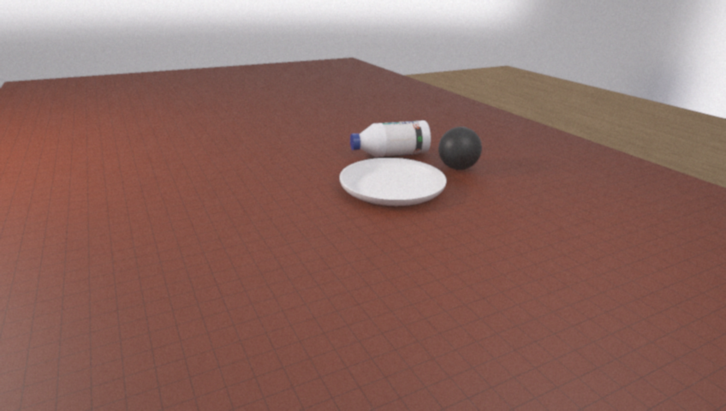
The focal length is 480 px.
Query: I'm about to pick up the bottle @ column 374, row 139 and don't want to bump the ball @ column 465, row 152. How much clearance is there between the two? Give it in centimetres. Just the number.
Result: 3.1
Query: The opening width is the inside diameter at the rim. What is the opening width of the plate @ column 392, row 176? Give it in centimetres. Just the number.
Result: 16.3
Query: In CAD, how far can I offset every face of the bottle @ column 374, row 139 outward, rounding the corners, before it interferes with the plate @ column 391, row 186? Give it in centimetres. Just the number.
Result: 3.4
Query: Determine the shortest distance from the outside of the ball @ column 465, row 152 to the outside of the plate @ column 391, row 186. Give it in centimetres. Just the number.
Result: 3.1
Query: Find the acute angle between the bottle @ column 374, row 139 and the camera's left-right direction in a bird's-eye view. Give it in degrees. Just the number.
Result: 15
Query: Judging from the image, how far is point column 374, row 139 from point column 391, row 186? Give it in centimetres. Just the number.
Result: 12.7
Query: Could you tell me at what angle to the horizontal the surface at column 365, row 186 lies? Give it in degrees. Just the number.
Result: 0
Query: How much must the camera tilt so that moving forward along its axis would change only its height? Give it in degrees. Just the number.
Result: 64
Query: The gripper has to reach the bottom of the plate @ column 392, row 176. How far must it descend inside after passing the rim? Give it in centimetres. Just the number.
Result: 1.7
